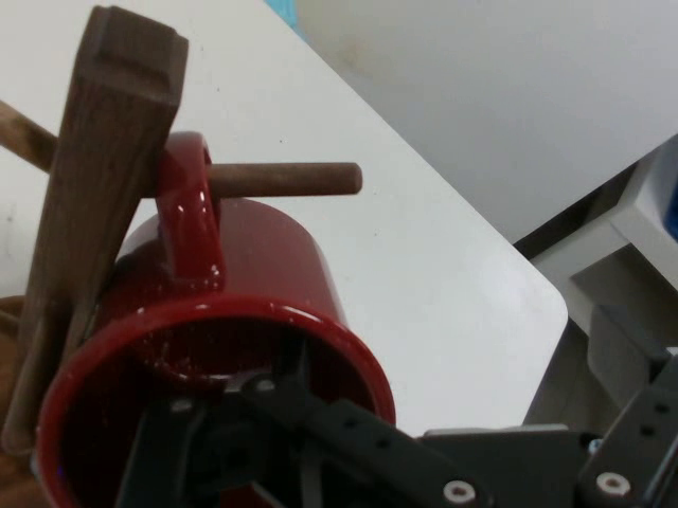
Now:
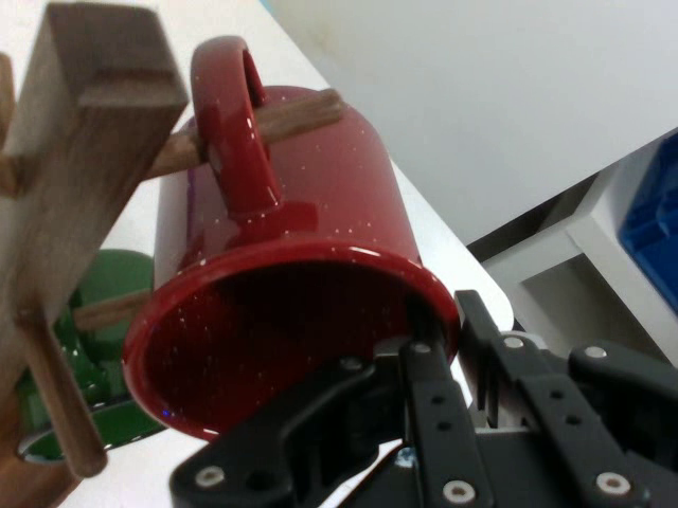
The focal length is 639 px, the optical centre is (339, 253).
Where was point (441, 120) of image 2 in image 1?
[475, 125]
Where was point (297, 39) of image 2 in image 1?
[327, 61]
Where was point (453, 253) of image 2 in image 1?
[502, 254]
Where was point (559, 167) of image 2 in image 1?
[598, 160]
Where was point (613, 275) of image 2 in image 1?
[664, 263]
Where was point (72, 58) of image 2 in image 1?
moved
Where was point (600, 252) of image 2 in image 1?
[647, 241]
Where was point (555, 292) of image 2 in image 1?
[605, 284]
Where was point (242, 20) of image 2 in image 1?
[281, 53]
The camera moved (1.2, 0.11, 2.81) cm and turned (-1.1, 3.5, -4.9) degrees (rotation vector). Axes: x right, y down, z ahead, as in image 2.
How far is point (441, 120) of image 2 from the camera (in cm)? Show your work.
In image 1: (475, 125)
Lens distortion: small
Corrected for the turn = (475, 125) rotated by (1.1, -3.5, 4.9) degrees = (446, 124)
Parallax in x = 446 − 441 = 5 px, too small to triangulate
Estimated depth ≈ 101.1 cm
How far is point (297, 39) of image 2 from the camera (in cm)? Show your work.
In image 1: (327, 61)
Lens distortion: small
Corrected for the turn = (327, 61) rotated by (1.1, -3.5, 4.9) degrees = (305, 45)
Parallax in x = 305 − 297 = 8 px, too small to triangulate
Estimated depth ≈ 105.5 cm
